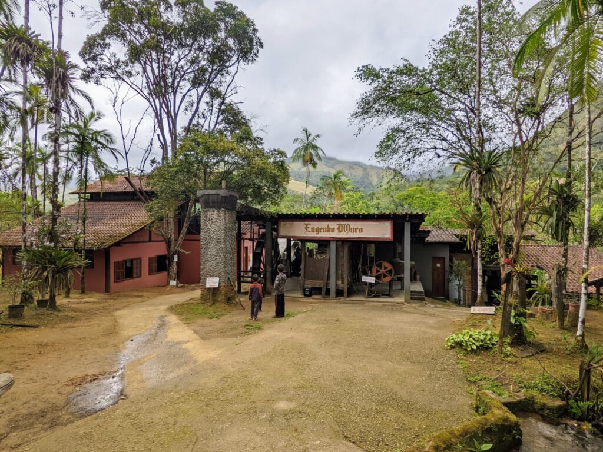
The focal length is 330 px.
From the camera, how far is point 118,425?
13.6ft

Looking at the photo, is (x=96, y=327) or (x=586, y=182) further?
(x=96, y=327)

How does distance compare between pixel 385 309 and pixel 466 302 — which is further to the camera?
pixel 466 302

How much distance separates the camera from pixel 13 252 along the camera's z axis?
60.4 ft

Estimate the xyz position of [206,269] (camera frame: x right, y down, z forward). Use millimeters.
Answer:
(-3435, 1594, 11812)

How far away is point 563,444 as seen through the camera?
4430 millimetres

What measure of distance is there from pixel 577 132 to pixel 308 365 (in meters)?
11.5

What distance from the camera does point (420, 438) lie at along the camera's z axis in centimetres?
385

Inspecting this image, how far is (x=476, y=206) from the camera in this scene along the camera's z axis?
32.3 feet

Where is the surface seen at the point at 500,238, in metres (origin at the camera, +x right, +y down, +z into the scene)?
(4.73, 0.30, 7.71)

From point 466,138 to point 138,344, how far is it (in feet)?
42.5

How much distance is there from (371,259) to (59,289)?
13671mm

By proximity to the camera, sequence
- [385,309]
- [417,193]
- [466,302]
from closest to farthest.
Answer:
[385,309] → [466,302] → [417,193]

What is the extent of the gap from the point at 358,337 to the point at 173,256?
15403 millimetres

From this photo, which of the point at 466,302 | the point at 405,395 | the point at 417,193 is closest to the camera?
the point at 405,395

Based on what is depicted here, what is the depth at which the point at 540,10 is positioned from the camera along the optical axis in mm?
5922

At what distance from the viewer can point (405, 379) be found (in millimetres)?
5465

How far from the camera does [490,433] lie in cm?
394

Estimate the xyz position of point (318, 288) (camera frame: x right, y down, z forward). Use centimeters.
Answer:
(81, 292, 1514)

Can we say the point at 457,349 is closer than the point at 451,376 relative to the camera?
No

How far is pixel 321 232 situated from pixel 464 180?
19.7ft

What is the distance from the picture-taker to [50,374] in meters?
6.23

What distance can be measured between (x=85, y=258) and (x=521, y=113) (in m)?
19.6
